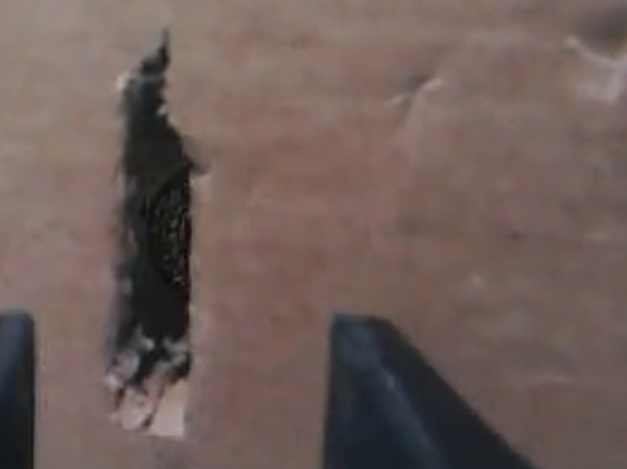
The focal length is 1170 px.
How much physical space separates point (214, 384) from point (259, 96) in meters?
0.04

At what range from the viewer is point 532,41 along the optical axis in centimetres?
12.2

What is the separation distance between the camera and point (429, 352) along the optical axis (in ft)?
0.36

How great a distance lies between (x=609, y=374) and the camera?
5.17 inches

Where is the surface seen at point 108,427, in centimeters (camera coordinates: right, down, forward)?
(-2.5, 2.3, 14.6)

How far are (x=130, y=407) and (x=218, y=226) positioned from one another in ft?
0.09

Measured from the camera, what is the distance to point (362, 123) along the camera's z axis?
128 mm

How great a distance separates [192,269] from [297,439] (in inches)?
0.90

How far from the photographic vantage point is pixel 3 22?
13.3 cm

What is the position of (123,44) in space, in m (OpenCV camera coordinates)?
(-0.022, -0.021, 0.131)

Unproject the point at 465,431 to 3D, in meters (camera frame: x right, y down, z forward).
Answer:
(0.012, 0.015, 0.098)

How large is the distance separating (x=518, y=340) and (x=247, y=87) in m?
0.04

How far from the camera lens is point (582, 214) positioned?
127mm

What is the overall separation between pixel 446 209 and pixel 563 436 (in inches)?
1.07

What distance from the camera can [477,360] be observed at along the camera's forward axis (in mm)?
134

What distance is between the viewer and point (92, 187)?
13.7 centimetres

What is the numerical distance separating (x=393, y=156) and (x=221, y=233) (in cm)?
2.2

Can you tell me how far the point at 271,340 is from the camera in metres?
0.14
